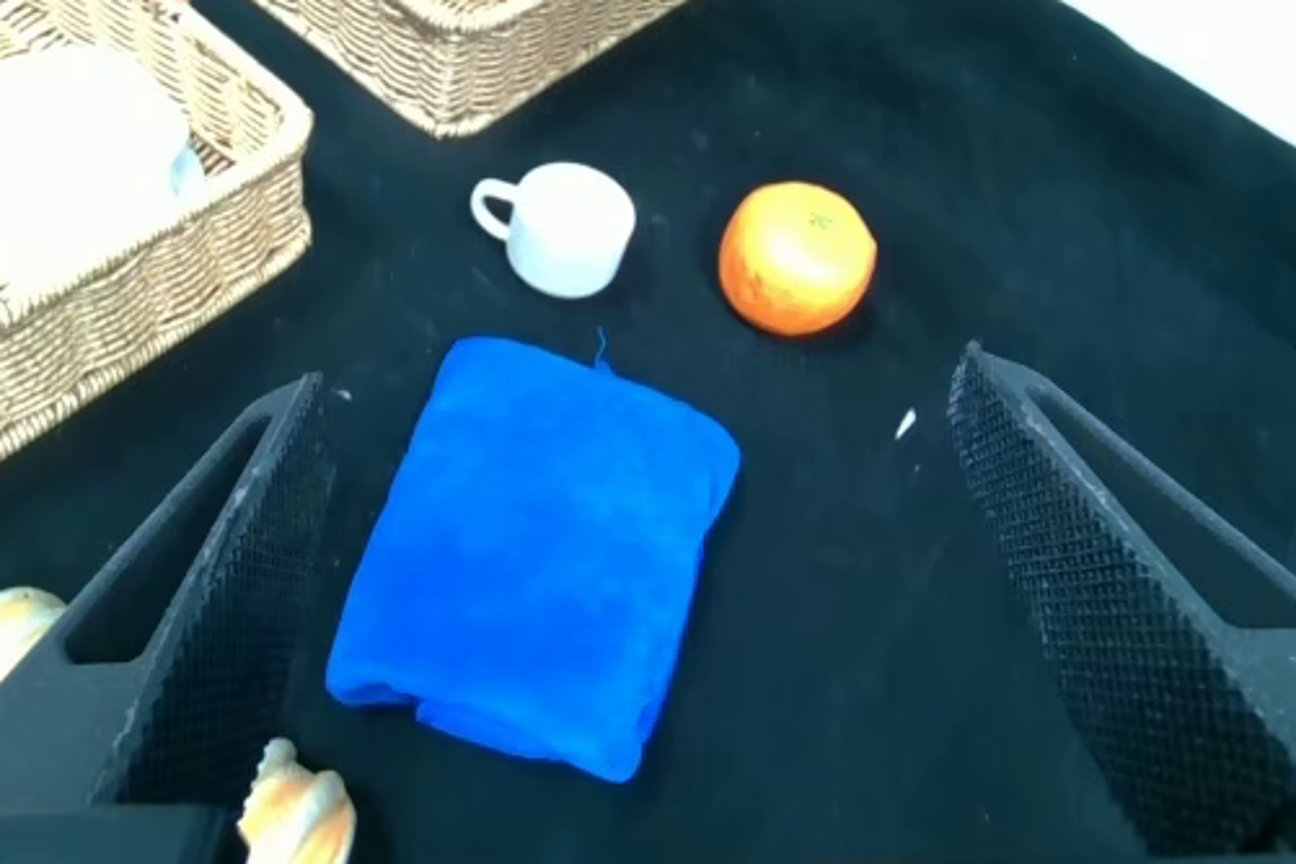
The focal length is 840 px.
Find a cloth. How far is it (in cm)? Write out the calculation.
Pixel: (536, 539)
Endpoints: (389, 495), (694, 593)
Apparent size = sqrt((694 - 389)^2 + (593 - 495)^2) = 320 px
True size ≈ 11.7 cm
Depth = focal length * true size / apparent size = 840 * 11.7 / 320 = 30.7 cm
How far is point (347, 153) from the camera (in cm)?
41.9
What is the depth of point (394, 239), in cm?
39.7
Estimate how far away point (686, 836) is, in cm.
28.4
